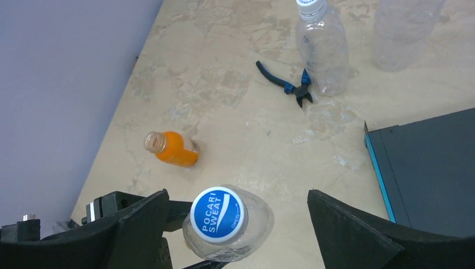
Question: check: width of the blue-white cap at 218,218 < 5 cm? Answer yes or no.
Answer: yes

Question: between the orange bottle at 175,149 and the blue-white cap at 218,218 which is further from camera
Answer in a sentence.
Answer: Of the orange bottle at 175,149 and the blue-white cap at 218,218, the one with the larger depth is the orange bottle.

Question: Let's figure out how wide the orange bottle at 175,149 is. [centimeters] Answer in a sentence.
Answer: In reality, the orange bottle at 175,149 is 6 cm wide.

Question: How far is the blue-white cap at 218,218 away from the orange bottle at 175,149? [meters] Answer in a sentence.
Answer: The direct distance between the blue-white cap at 218,218 and the orange bottle at 175,149 works out to 0.36 m.

